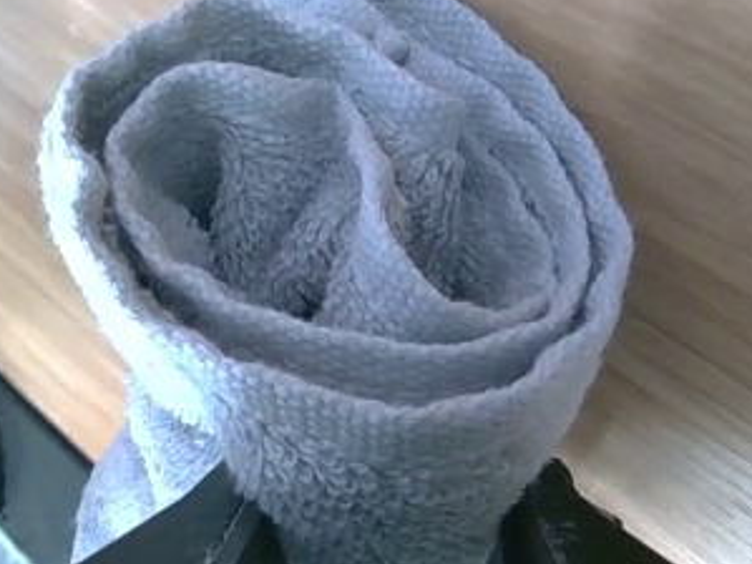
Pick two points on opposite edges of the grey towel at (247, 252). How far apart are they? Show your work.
Physical size: about 6.6 cm
Edges: (69, 76), (506, 508)
Size in pixels = sqrt((506 - 69)^2 + (508 - 76)^2) = 614 px
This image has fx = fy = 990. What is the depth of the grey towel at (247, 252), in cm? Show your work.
Distance = focal length * physical size / size in pixels = 990 * 6.6 / 614 = 10.6 cm
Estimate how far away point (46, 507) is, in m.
0.354
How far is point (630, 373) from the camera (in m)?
0.135
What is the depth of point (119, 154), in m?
0.100
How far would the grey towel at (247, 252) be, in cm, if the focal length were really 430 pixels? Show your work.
Distance = focal length * physical size / size in pixels = 430 * 6.6 / 614 = 4.6 cm
